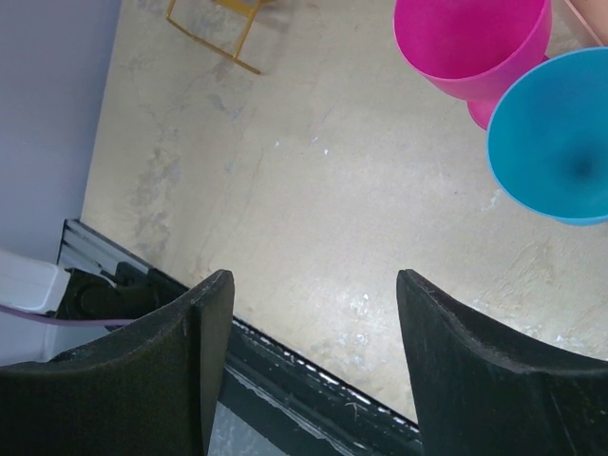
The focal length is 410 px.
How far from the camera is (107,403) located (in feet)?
0.202

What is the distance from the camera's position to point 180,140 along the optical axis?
0.608m

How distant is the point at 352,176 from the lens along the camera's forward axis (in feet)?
1.454

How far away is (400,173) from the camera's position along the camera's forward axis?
1.353 feet

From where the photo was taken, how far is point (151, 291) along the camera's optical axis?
1.993 ft

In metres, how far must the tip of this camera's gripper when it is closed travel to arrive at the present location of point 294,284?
0.339

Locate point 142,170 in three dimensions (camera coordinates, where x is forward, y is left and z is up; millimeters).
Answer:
(659, 254, 90)

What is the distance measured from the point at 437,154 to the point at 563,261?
145mm

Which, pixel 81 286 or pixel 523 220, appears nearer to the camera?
pixel 523 220

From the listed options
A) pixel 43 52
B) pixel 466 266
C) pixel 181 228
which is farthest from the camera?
pixel 43 52

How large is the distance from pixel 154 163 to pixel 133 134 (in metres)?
0.078

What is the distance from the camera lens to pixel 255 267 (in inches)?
20.45

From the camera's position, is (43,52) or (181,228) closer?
(181,228)

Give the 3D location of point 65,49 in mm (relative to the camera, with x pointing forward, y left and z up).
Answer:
(687, 390, 291)

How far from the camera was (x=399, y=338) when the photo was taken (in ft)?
1.336

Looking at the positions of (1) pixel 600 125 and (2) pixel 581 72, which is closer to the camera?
(2) pixel 581 72

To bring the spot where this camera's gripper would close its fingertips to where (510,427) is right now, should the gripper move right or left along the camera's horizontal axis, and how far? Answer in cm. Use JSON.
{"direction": "right", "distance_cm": 2.8}

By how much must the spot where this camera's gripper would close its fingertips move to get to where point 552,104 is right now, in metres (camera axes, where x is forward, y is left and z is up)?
(0.077, -0.136, 0.088)

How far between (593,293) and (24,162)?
2.640ft

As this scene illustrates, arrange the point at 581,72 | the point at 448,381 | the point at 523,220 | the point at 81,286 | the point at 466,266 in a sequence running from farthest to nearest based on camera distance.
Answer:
1. the point at 81,286
2. the point at 466,266
3. the point at 523,220
4. the point at 581,72
5. the point at 448,381

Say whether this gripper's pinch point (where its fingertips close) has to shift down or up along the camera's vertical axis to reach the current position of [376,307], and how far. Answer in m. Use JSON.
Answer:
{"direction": "down", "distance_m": 0.064}

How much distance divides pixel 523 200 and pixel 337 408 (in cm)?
32.4

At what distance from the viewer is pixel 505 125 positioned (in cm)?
22.0

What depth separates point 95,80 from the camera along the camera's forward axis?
734 mm

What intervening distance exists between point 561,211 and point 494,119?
60mm

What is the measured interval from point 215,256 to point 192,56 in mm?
289

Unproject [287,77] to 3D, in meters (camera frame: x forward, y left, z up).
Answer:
(0.497, 0.019, 0.180)
